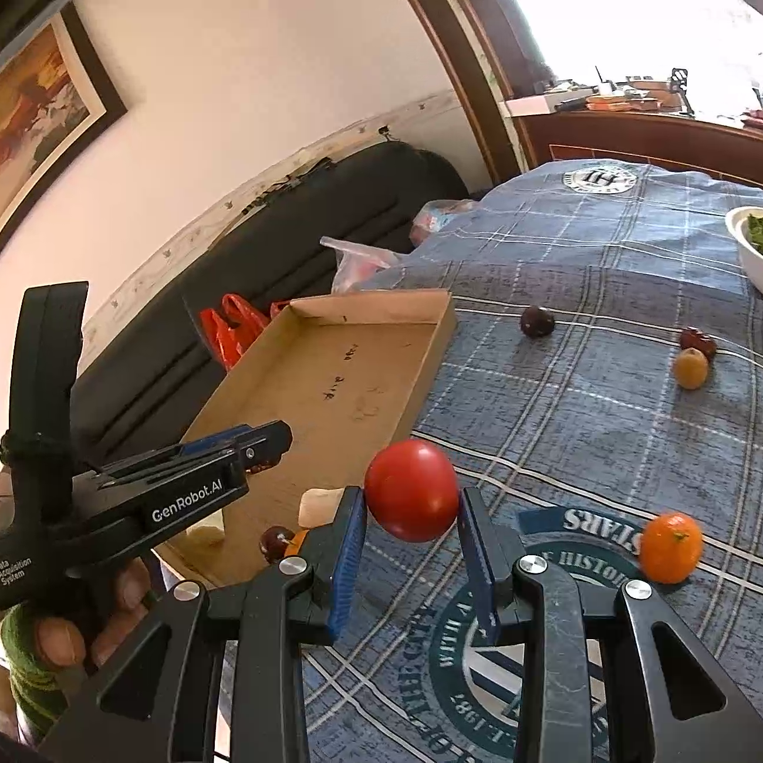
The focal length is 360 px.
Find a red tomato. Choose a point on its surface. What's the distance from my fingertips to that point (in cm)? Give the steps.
Where the fingertips would meet: pixel (411, 503), depth ~ 12.9 cm
Red tomato: pixel (411, 486), depth ~ 10.6 cm
Ahead = object depth - fingertip depth = 10.6 - 12.9 = -2.3 cm
Right of the fingertips ~ 0.0 cm
Down from the fingertips ~ -1.2 cm
Straight-line distance = sqrt(ahead**2 + right**2 + down**2) = sqrt((-2.3)**2 + 0.0**2 + (-1.2)**2) = 2.6 cm
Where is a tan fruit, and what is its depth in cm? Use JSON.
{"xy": [691, 367], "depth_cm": 18.0}
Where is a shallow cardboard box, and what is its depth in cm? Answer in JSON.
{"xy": [345, 369], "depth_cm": 33.2}
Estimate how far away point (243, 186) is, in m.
1.06
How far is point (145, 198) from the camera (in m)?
0.91
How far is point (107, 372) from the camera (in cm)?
95.2
